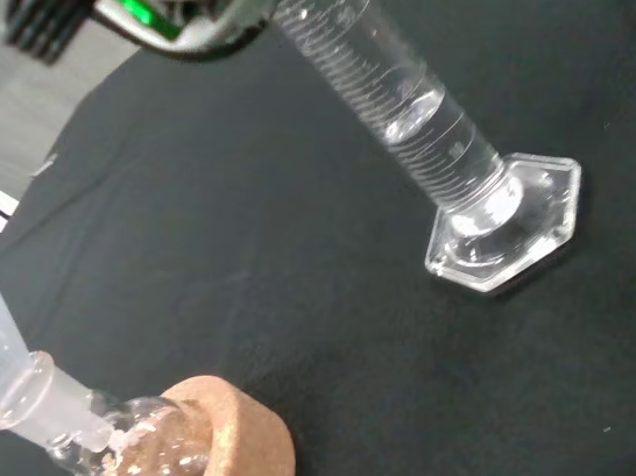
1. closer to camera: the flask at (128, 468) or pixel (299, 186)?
The flask at (128, 468).
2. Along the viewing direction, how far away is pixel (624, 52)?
0.276 m.
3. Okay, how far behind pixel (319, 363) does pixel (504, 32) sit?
0.066 m.
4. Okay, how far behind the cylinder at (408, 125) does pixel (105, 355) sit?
0.200 m.
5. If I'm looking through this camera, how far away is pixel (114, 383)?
0.390 m.
